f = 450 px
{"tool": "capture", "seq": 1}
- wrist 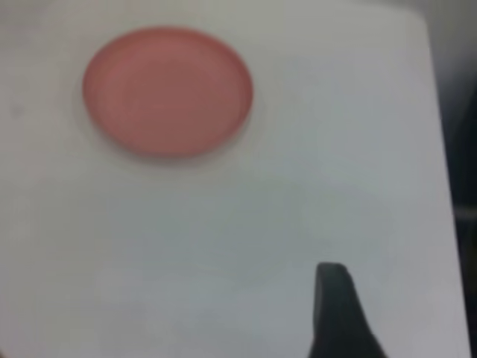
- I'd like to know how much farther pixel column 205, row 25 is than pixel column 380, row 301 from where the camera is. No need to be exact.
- 7 in
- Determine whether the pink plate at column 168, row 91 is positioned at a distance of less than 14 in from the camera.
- no
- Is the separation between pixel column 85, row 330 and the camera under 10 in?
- no
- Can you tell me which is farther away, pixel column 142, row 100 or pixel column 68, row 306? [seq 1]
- pixel column 142, row 100
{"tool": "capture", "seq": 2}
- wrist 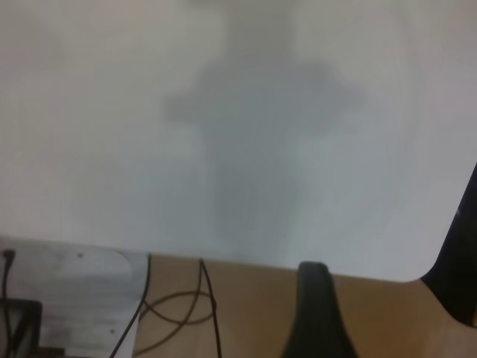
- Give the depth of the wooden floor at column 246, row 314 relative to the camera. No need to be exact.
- 27 in
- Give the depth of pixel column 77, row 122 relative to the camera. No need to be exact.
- 14 in
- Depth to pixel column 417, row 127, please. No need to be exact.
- 15 in
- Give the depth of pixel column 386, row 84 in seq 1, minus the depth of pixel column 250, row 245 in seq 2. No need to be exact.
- 8 in
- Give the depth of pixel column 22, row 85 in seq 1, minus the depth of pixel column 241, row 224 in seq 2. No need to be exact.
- 6 in
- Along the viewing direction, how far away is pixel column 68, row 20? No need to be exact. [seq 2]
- 13 in
